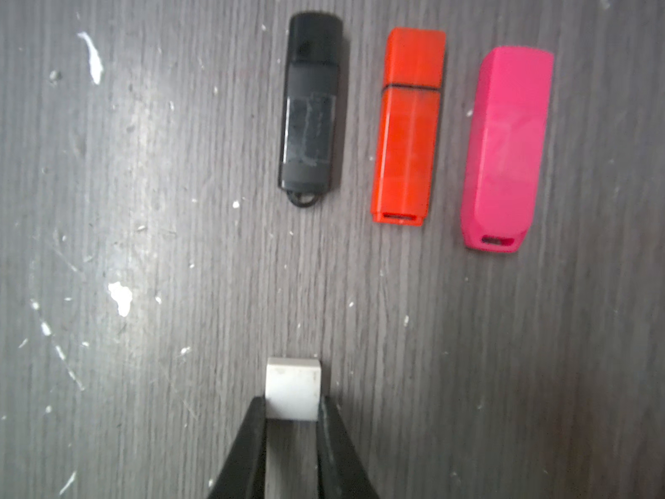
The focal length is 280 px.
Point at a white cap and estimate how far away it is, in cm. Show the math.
Location: (292, 389)
Opposite edges: (265, 388), (321, 390)
Apparent size = √((321 - 265)² + (390 - 388)²) = 56 px
Actual size ≈ 1.8 cm
Depth = focal length × actual size / apparent size = 280 × 1.8 / 56 = 9.0 cm
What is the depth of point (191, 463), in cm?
9.8
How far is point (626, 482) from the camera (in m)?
0.097
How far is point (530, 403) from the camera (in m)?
0.097
